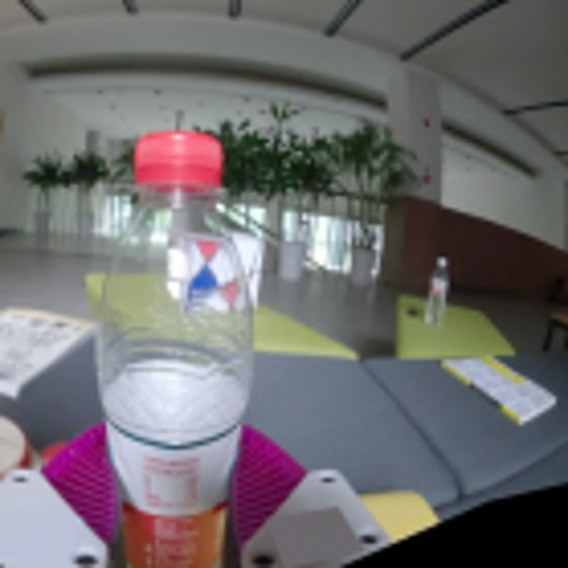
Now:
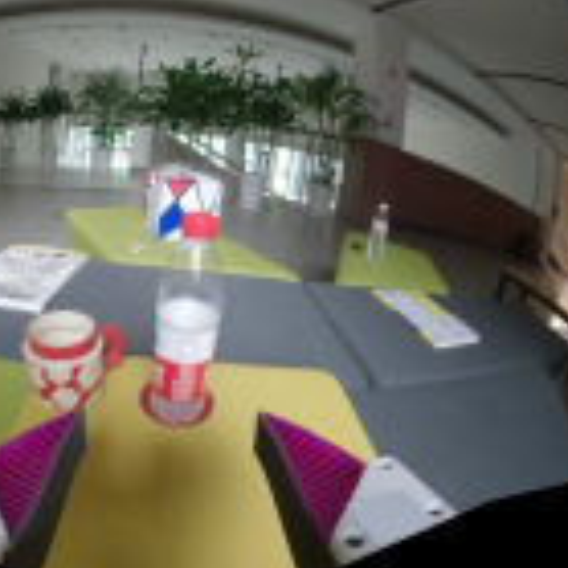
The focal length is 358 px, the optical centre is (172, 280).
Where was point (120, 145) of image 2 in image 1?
[159, 215]
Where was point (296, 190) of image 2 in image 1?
[337, 257]
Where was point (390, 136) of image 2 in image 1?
[429, 192]
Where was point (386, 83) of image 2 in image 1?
[421, 136]
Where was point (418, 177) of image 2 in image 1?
[459, 233]
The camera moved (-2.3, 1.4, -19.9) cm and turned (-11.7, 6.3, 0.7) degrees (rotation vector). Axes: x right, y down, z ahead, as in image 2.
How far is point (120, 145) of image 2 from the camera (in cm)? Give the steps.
Match in image 1: (159, 215)
Lens distortion: too large to triangulate
Depth by eye ~ 598.0 cm
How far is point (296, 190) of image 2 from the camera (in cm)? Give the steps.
Match in image 1: (337, 257)
Lens distortion: too large to triangulate
Depth by eye ~ 581.7 cm
